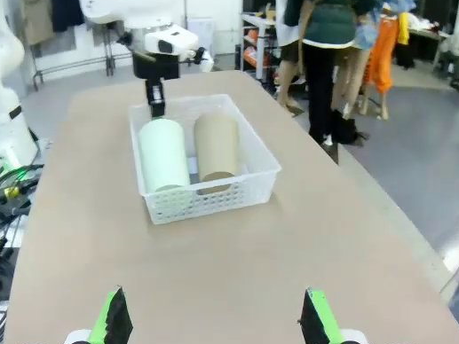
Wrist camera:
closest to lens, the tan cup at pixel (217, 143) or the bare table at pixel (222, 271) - the bare table
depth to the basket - 48 centimetres
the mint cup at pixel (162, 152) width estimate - 7 centimetres
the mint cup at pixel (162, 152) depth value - 50 centimetres
